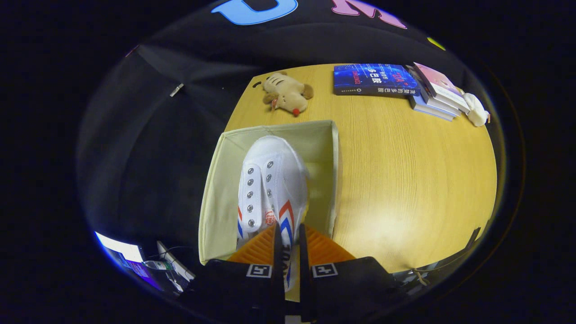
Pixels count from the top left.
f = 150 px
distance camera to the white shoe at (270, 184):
146mm.
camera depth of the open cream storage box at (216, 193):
210mm.
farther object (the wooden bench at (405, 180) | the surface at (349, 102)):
The surface at (349, 102).
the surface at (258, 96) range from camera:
536mm.
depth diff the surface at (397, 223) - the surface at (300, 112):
-191mm.
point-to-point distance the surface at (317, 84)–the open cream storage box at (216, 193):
499mm.
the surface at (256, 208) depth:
140mm.
